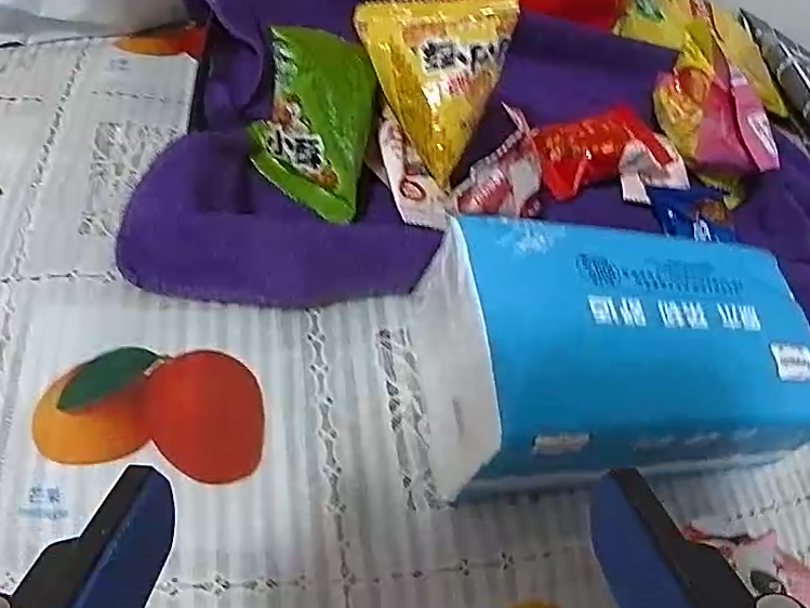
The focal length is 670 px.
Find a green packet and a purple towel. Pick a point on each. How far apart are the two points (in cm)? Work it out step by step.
Green packet: at (306, 147), depth ≈ 27.2 cm
Purple towel: at (204, 230), depth ≈ 23.0 cm
Offset in the image plane ≈ 5.0 cm
Depth offset = 27.2 - 23.0 = 4.2 cm
Total distance = sqrt(offset in the image plane^2 + depth offset^2) = sqrt(5.0^2 + 4.2^2) = 6.5 cm
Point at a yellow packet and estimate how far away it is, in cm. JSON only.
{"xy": [438, 55], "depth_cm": 26.4}
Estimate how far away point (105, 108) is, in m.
0.306
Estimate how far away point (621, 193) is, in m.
0.336
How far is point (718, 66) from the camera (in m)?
0.326
